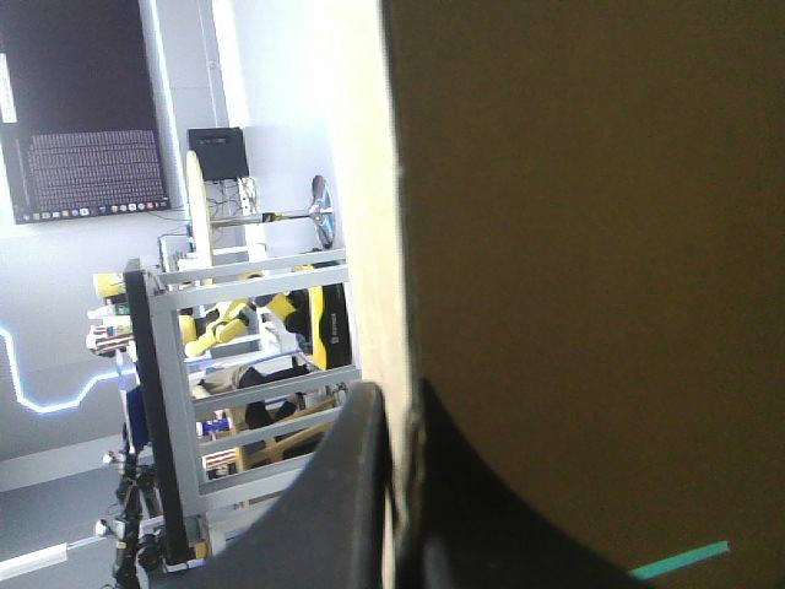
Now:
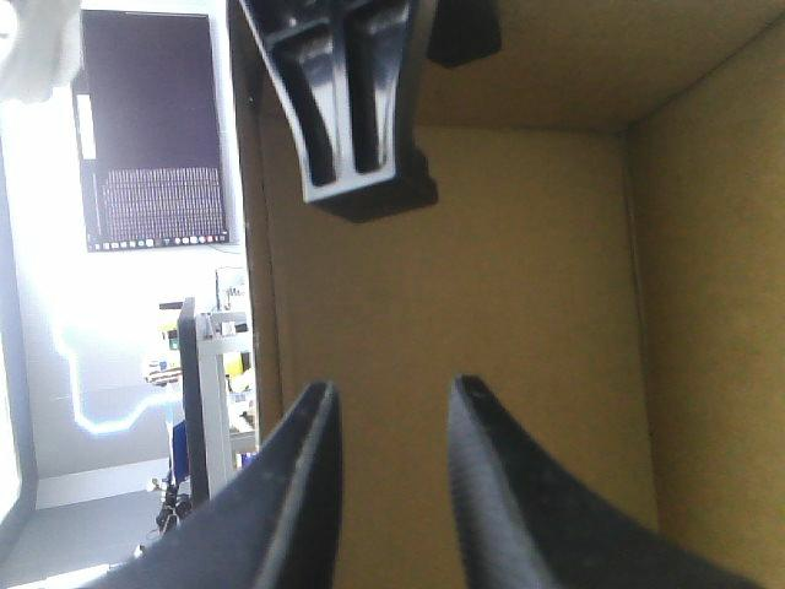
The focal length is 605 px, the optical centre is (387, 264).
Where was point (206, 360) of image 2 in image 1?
[159, 316]
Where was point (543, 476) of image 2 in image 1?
on the gripper
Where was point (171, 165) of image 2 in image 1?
[99, 127]
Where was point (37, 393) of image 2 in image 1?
out of view
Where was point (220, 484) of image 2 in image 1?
[185, 449]
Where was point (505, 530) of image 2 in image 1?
on the gripper
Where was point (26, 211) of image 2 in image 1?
out of view
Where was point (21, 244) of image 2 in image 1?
out of view
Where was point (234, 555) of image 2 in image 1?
on the gripper
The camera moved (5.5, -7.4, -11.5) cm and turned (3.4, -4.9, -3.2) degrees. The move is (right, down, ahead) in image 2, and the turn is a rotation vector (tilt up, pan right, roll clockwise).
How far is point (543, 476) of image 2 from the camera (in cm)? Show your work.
Same point in image 1: it moves with the camera, so can't triangulate
Estimated depth ≈ 8.1 cm
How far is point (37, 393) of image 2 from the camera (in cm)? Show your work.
Same point in image 1: out of view, so can't triangulate
Estimated depth ≈ 476.7 cm
